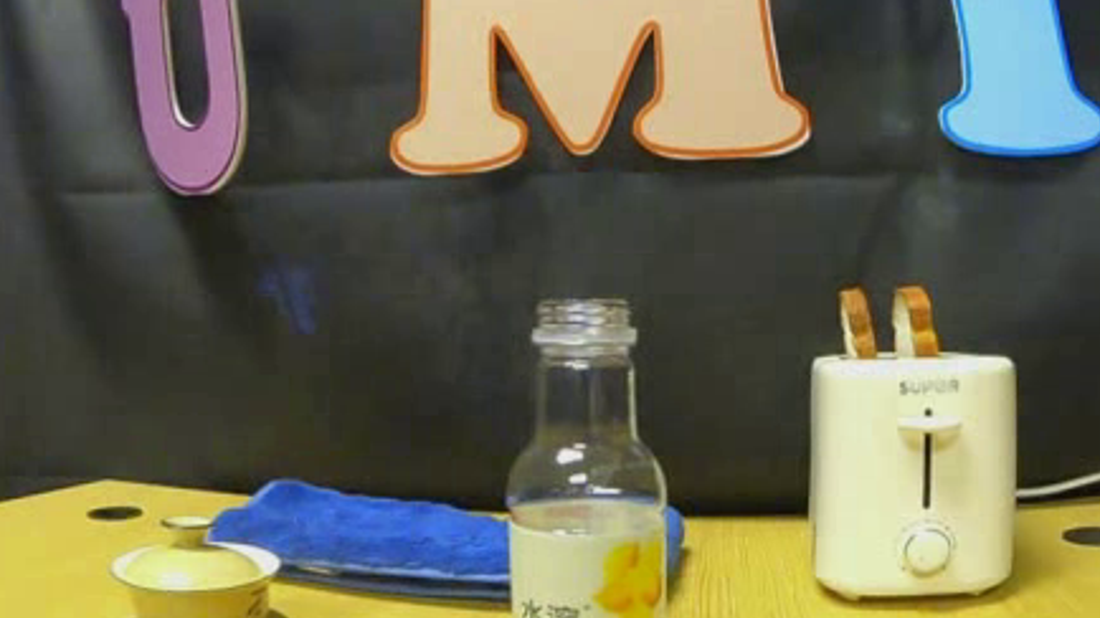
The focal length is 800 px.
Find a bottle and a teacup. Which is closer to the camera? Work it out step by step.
Bottle: pixel (589, 543), depth ≈ 31.5 cm
Teacup: pixel (198, 593), depth ≈ 36.8 cm
Depths: 31.5 < 36.8
Closer to the camera: bottle
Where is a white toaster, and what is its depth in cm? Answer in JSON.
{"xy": [913, 474], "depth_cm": 48.2}
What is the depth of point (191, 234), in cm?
74.4
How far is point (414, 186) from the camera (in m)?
0.754
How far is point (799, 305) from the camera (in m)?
0.717
